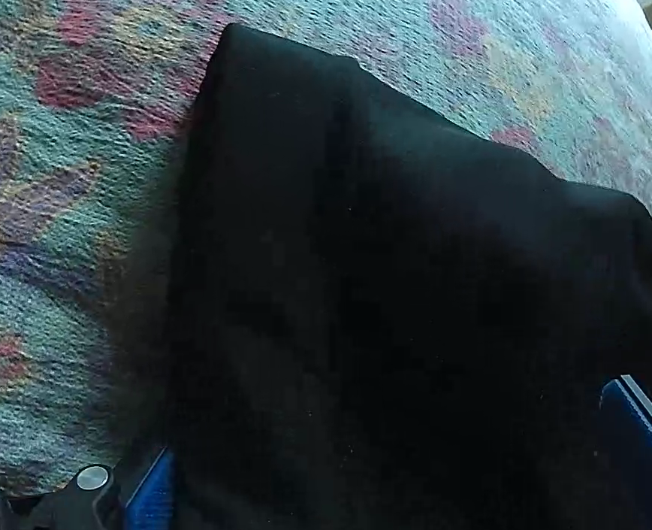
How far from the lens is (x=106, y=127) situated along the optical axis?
10.5 centimetres

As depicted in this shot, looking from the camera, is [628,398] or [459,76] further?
[459,76]

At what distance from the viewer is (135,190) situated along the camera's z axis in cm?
10.7

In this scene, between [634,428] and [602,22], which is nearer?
[634,428]

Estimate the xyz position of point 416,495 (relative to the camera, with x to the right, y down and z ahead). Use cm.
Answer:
(2.5, 7.1, 12.8)

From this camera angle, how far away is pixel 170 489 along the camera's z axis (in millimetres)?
94

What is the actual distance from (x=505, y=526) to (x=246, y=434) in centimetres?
8.8

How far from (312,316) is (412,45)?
140 millimetres

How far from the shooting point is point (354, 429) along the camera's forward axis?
12.8 cm

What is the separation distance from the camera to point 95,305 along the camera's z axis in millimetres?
95

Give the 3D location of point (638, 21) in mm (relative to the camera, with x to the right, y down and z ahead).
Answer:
(787, -649, 880)

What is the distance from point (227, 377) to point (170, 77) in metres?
0.083

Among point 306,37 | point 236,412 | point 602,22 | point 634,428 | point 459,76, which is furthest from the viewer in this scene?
point 602,22

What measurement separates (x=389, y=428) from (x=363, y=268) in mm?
48

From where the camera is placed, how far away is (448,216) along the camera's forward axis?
0.137 meters

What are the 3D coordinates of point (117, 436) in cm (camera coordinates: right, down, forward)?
(-4.7, 3.7, 9.0)

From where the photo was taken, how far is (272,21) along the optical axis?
0.483 feet

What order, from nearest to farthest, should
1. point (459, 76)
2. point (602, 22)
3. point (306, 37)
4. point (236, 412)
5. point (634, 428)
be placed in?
point (634, 428) < point (236, 412) < point (306, 37) < point (459, 76) < point (602, 22)

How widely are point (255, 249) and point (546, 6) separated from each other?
0.401 m

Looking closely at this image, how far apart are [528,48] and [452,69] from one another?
121 millimetres

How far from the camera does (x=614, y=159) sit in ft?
1.030

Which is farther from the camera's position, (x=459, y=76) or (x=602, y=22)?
(x=602, y=22)

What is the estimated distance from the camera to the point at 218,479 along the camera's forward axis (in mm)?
104
